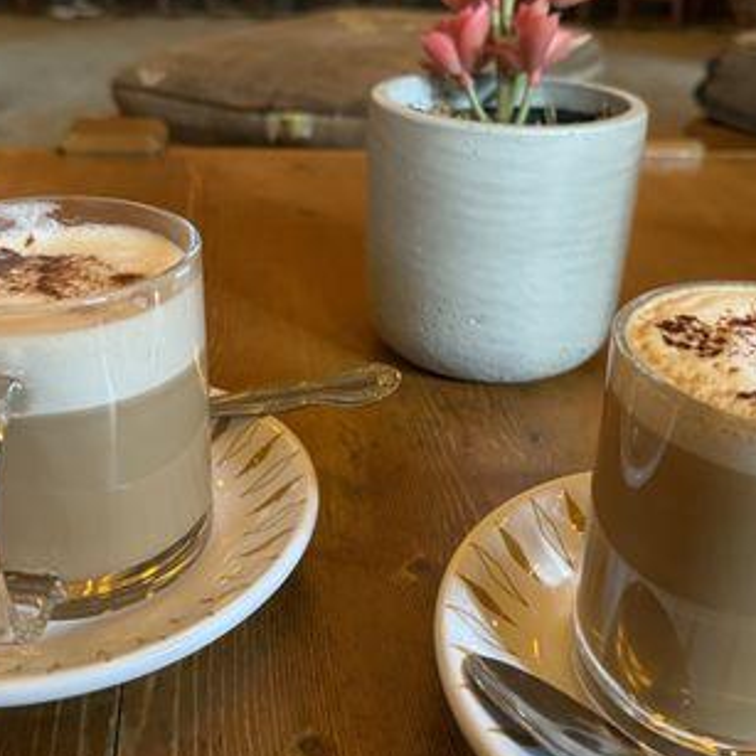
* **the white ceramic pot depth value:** 48.3 centimeters.
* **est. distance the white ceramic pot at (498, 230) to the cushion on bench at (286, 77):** 70.1 centimeters.
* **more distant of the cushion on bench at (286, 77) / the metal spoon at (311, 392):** The cushion on bench.
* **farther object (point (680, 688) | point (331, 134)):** Point (331, 134).
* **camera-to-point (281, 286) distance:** 58.9 centimeters.
